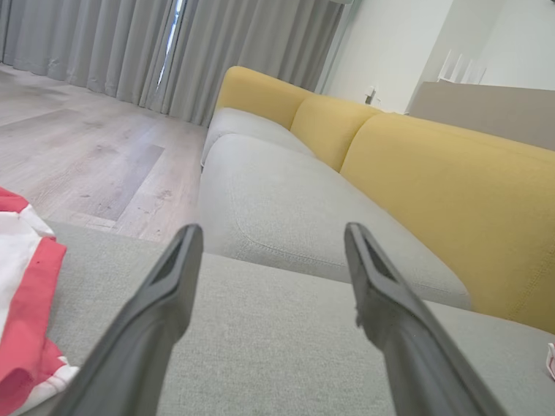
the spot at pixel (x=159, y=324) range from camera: 0.07 m
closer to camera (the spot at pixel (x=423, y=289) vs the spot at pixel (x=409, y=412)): The spot at pixel (x=409, y=412)
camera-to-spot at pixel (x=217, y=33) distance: 3.37 m
